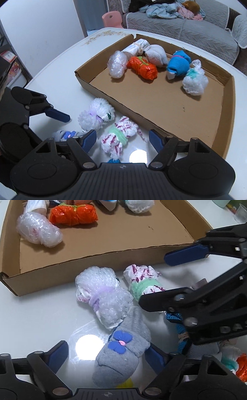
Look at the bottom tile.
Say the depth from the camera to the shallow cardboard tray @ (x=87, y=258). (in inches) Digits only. 5.7
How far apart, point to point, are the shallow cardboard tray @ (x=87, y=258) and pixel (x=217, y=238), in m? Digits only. 0.144
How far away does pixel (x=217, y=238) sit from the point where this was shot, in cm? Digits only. 14.9
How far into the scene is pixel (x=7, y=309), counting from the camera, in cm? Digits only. 15.0
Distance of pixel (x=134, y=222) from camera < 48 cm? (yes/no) yes
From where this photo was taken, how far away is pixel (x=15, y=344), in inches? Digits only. 5.4
